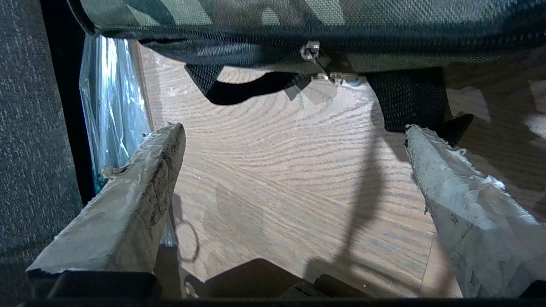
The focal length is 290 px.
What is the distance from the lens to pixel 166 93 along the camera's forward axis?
47.9 cm

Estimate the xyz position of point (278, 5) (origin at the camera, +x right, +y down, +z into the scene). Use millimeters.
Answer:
(3, -65, 128)

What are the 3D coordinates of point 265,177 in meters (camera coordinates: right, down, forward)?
(-0.010, 0.032, 0.387)

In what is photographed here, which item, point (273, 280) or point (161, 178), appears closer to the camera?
point (161, 178)

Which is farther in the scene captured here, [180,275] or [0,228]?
[180,275]

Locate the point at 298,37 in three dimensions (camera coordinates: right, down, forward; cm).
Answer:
(1.2, -5.3, 13.3)

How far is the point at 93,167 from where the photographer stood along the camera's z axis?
53.7 centimetres

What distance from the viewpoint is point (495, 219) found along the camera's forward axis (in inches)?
2.89

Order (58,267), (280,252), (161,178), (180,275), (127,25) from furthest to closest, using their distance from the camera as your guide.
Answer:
(180,275)
(280,252)
(127,25)
(161,178)
(58,267)

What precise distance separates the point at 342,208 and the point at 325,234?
0.04 metres

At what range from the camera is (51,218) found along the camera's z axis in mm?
514

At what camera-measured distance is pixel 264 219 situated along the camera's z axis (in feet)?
1.34

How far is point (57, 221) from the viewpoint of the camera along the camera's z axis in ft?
1.72

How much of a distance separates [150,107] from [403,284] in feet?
1.52

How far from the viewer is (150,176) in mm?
90

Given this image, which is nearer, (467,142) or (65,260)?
(65,260)

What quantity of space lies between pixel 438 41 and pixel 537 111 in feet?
0.54

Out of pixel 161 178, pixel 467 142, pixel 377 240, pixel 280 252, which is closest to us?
pixel 161 178

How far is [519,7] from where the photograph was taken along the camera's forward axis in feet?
0.29

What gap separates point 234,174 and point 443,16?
1.155ft

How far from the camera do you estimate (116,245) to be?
67mm

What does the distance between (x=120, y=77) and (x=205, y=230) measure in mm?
298

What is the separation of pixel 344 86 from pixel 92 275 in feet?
0.89
